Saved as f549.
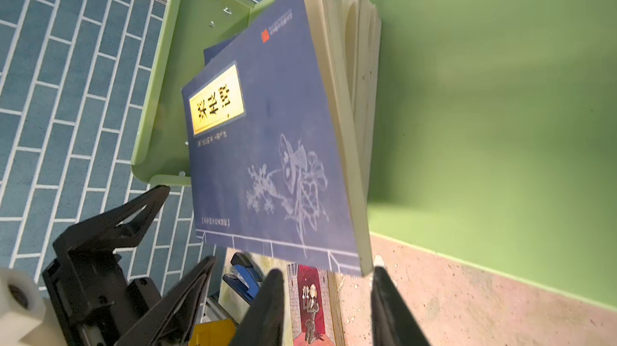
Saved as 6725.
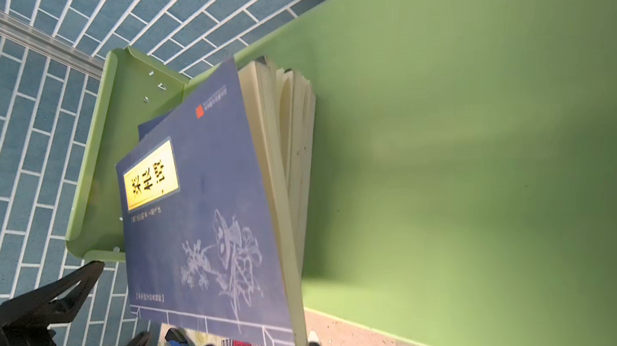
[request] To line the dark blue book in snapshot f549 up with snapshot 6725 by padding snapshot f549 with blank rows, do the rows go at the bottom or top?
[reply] top
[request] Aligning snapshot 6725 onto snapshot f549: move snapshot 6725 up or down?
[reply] up
